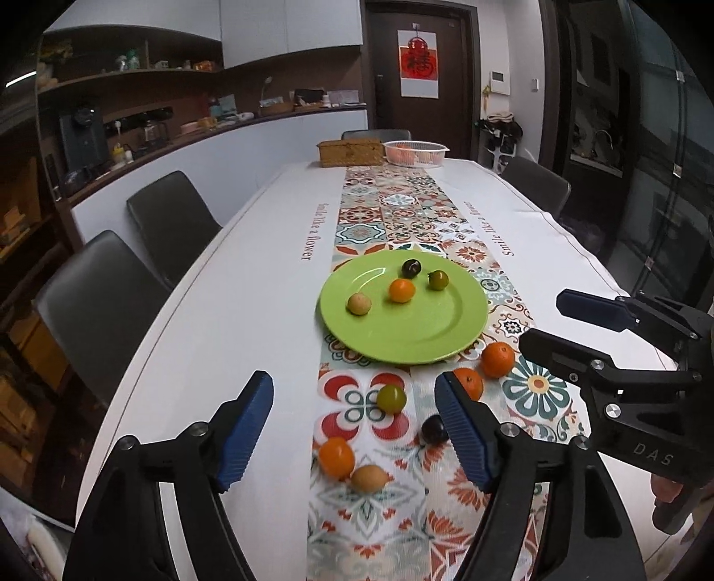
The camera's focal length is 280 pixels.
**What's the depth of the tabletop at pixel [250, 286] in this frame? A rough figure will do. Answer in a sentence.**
The tabletop at pixel [250, 286] has a depth from the camera of 43 cm.

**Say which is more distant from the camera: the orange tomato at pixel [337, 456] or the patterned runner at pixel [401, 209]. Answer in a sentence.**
Measured from the camera, the farther of the orange tomato at pixel [337, 456] and the patterned runner at pixel [401, 209] is the patterned runner.

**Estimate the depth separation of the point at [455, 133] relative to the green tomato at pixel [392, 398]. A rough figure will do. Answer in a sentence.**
Behind the green tomato at pixel [392, 398], at a greater camera distance, sits the point at [455, 133], by 181 cm.

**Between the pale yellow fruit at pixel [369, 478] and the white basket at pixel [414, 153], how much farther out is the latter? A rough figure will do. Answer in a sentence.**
How much farther the white basket at pixel [414, 153] is than the pale yellow fruit at pixel [369, 478] from the camera: 75 cm.

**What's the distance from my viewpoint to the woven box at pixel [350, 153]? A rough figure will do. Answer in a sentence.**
The woven box at pixel [350, 153] lies at roughly 98 cm from the camera.

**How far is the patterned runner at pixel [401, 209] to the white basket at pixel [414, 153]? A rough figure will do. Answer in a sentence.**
The straight-line distance between the patterned runner at pixel [401, 209] and the white basket at pixel [414, 153] is 49 cm.

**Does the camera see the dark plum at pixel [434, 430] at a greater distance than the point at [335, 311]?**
no

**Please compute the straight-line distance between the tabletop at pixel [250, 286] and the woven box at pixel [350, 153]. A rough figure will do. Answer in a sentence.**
Between the tabletop at pixel [250, 286] and the woven box at pixel [350, 153], the distance is 80 cm.

